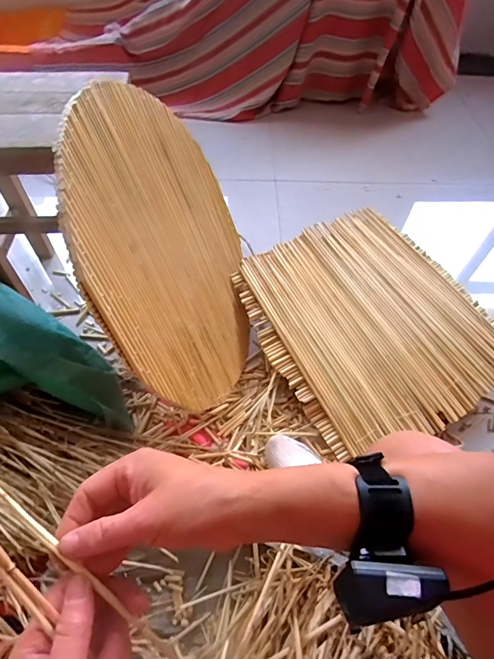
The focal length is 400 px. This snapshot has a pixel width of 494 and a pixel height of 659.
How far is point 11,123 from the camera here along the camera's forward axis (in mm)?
670

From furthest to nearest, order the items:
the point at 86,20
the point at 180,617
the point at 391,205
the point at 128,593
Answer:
1. the point at 86,20
2. the point at 391,205
3. the point at 180,617
4. the point at 128,593

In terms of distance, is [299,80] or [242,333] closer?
[242,333]

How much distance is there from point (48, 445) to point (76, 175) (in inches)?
18.41

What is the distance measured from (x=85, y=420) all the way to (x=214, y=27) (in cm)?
140.1

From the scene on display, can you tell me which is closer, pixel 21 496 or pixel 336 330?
pixel 21 496

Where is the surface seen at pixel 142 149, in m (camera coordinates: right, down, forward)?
(-0.176, -0.305, 0.685)

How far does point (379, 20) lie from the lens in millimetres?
1380

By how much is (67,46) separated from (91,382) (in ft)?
4.559

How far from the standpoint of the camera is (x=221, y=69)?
1.505 metres

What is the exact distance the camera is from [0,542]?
2.031ft

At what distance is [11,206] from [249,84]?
1014 millimetres

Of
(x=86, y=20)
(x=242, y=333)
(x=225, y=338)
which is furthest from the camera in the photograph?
(x=86, y=20)

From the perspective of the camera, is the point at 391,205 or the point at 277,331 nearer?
the point at 277,331

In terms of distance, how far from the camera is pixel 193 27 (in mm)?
1431

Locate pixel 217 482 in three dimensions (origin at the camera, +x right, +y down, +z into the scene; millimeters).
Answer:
(-20, 102, 270)

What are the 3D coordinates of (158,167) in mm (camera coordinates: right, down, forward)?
(-158, -289, 723)

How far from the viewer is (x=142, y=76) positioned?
1.566m

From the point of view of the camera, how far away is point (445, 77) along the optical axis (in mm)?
1518

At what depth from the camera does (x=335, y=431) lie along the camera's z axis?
0.835 meters

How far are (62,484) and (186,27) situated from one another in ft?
5.034

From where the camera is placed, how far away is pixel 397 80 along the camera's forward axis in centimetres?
155.1

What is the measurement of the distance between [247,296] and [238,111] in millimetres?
1006
